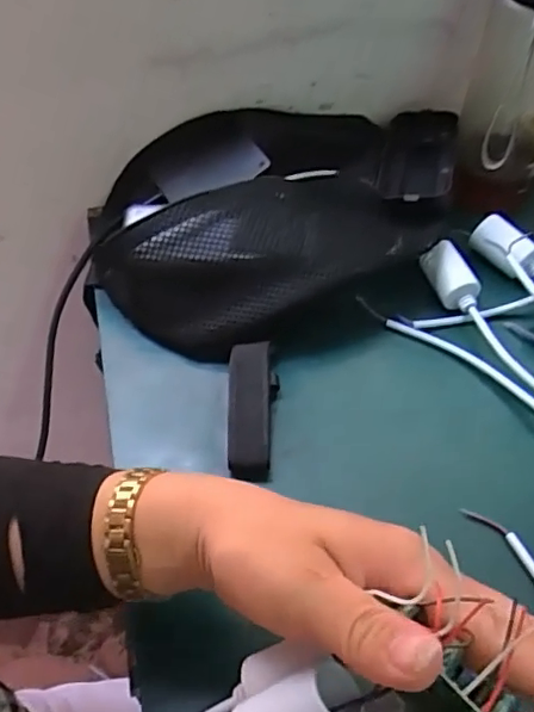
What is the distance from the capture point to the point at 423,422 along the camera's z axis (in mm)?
429

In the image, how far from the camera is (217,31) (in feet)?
1.535

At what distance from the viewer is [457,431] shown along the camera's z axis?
0.423 meters

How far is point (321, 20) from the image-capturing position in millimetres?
479

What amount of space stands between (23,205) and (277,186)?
8.77 inches

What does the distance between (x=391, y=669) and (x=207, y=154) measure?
398 millimetres

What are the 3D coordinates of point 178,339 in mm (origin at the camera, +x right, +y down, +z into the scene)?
(-60, -11, 450)

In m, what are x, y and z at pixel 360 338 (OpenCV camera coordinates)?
(0.066, -0.012, 0.475)

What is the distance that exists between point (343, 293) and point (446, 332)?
81 mm

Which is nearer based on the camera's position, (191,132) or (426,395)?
(426,395)

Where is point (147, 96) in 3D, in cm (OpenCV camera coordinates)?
(-8.8, -19.0, 49.4)

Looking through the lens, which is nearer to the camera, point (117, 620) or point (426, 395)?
point (426, 395)

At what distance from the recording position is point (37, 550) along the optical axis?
0.947ft

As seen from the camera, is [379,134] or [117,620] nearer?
[379,134]

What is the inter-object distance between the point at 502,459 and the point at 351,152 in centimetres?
26.7

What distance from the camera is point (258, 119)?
521mm

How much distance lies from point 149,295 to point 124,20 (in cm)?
18.0

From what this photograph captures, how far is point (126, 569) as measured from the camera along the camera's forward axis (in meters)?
0.279

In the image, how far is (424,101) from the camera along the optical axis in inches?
21.01

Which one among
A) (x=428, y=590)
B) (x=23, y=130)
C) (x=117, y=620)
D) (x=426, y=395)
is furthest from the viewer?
(x=117, y=620)

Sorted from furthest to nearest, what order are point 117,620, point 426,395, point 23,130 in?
point 117,620 → point 23,130 → point 426,395

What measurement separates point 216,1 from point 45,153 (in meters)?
0.173

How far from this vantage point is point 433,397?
0.437 m
